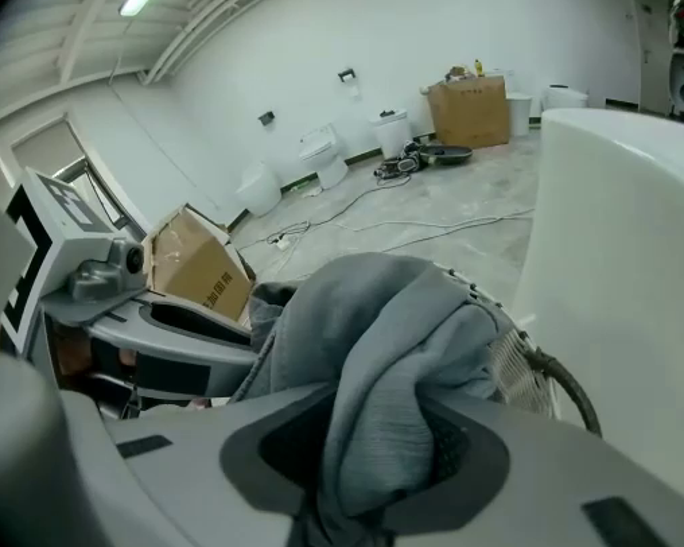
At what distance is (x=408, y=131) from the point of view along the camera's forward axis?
168.3cm

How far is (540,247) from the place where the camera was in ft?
0.791

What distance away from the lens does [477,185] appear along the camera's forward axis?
1.065 metres

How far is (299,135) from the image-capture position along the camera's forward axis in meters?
2.400

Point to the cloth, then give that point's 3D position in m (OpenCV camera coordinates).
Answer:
(374, 379), at (0.012, 0.040, 0.071)

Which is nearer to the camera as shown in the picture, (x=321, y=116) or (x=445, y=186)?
(x=445, y=186)

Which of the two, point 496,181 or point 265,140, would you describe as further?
point 265,140

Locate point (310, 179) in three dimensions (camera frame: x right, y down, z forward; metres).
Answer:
(-0.476, -1.348, 2.821)

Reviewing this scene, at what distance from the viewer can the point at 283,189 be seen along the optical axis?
297.5 centimetres

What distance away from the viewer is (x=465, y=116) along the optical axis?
1.336m

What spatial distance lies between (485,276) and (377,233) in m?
0.638

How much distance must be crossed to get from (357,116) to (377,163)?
27.39 inches

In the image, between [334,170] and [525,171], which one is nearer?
[525,171]

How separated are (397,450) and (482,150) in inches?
86.33

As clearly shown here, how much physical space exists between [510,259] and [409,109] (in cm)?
232.0

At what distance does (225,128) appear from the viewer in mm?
2366

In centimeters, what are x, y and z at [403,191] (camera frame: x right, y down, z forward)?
(43.2, -59.7, 137.7)

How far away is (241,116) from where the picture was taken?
7.381 feet

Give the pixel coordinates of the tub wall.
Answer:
(671, 271)
